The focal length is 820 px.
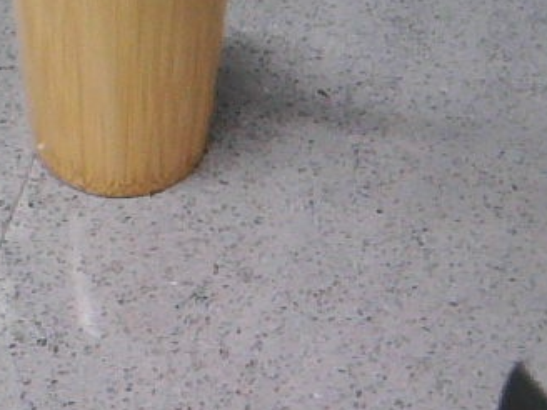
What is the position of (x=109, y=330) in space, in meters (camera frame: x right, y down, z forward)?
(-0.064, 0.049, 0.313)

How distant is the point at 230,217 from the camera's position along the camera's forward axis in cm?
35.5

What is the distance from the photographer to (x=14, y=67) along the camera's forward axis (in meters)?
0.391

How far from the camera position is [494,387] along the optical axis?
1.060ft

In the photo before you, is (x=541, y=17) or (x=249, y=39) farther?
(x=541, y=17)

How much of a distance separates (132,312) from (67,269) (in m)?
0.033

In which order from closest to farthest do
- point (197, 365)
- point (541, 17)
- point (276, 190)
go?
point (197, 365) → point (276, 190) → point (541, 17)

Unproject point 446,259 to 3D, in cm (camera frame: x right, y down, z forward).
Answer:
(7.4, 2.3, 35.9)

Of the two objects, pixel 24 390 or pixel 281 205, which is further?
pixel 281 205

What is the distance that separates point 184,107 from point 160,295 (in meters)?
0.076

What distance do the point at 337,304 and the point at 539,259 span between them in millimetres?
95

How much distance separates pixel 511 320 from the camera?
0.344 m

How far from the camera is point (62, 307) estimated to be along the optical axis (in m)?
0.315

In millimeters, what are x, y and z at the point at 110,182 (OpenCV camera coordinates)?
(-69, -10, 343)

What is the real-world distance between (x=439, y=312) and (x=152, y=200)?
5.09 inches

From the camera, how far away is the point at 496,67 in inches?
17.40

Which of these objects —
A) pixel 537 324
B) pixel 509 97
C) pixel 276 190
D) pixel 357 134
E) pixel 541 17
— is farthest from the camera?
pixel 541 17

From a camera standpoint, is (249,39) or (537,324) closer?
(537,324)

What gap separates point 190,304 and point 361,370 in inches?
2.81

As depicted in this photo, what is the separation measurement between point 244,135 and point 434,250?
10.1cm

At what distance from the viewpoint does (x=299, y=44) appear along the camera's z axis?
0.432 meters

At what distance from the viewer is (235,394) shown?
0.305 meters

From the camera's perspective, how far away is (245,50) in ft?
1.387
